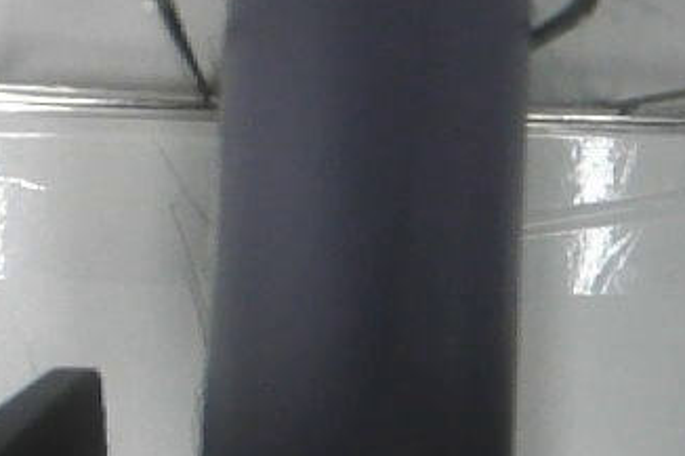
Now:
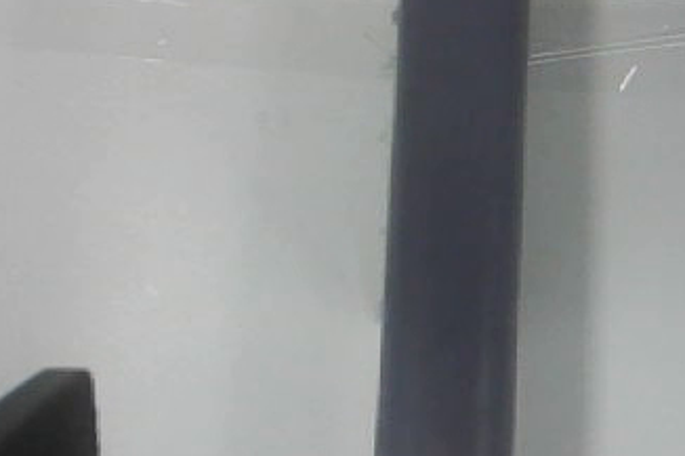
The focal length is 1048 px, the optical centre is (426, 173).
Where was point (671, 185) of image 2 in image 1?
[675, 436]
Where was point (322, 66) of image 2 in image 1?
[93, 264]
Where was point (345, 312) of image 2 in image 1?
out of view
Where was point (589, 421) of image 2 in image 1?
out of view
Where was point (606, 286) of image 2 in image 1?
out of view
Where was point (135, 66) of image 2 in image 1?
out of view
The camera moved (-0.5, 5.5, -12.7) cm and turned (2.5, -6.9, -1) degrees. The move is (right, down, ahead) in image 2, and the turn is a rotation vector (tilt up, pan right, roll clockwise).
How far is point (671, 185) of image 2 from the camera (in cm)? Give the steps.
Same point in image 1: (675, 436)
Lens distortion: small
Without the rotation = (675, 436) rotated by (-2.5, 6.9, 1) degrees = (812, 502)
Shift in y = 502 - 185 = 317 px
Pixels from centre = 502 - 173 = 329 px
Depth = (focal length × move down - pixels from centre × move ahead) / shift = (1048 × 5.5 - 329 × (-12.7)) / 317 = (5764 - (-4178.3)) / 317 = 9942.3 / 317 = 31.4 cm
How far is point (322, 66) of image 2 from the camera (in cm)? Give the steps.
Same point in image 1: (93, 264)
Lens distortion: small
Without the rotation = (93, 264) rotated by (-2.5, 6.9, 1) degrees = (224, 302)
Shift in y = 302 - 66 = 236 px
Pixels from centre = 302 - 173 = 129 px
Depth = (focal length × move down - pixels from centre × move ahead) / shift = (1048 × 5.5 - 129 × (-12.7)) / 236 = (5764 - (-1638.3)) / 236 = 7402.3 / 236 = 31.4 cm
